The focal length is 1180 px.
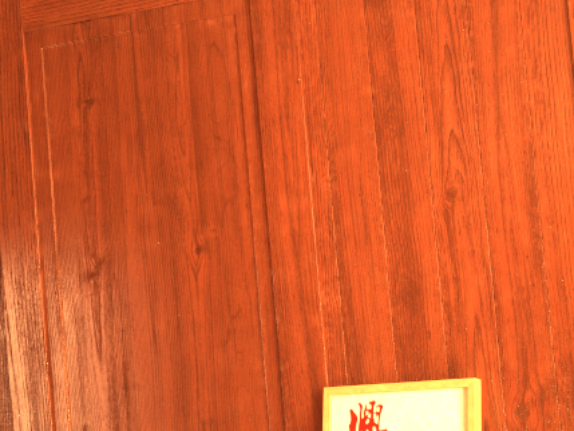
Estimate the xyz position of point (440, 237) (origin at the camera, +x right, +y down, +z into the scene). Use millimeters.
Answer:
(364, 53, 2794)

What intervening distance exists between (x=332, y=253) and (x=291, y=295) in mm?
148

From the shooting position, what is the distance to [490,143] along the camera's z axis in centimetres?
275

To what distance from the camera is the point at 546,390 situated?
2667mm

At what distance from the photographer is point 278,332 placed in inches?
117

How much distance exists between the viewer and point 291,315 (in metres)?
2.95

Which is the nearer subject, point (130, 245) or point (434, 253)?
point (434, 253)

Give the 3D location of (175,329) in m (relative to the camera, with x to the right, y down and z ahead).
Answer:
(-0.28, 0.29, 3.11)

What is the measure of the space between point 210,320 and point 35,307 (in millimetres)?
521

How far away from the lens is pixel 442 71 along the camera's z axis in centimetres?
281

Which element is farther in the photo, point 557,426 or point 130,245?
point 130,245

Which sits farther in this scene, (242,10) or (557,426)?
(242,10)

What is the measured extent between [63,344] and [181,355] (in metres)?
0.35

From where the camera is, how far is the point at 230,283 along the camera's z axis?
3.05 metres

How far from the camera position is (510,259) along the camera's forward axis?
272 cm

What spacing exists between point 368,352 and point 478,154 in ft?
1.80

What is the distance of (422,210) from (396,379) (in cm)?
41

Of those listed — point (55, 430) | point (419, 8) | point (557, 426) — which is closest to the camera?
point (557, 426)

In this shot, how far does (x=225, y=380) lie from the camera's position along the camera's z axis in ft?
9.99

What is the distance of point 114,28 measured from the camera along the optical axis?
3218 mm

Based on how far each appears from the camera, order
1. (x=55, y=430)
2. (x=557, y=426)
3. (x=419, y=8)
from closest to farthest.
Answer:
(x=557, y=426)
(x=419, y=8)
(x=55, y=430)

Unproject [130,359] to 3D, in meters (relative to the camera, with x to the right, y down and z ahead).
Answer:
(-0.40, 0.37, 3.17)

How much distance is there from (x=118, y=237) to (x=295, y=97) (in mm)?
621
